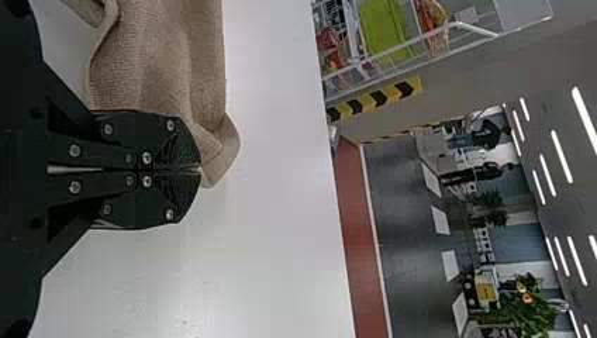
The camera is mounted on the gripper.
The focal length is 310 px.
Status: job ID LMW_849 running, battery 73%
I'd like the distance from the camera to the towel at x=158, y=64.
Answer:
23.6 cm.
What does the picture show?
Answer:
A black robot gripper is beside a brown cloth on a white surface, with a large indoor space with people, plants and ceiling lights seen sideways in the background.
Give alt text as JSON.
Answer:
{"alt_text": "Black gripper at a brown cloth on a white table, with an indoor hall turned sideways behind it"}
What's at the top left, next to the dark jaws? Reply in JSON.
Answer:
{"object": "brown towel"}
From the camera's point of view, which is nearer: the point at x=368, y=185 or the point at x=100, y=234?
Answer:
The point at x=100, y=234.
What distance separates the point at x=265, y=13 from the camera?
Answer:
43.4 cm.
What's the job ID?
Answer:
The job ID is LMW_849.
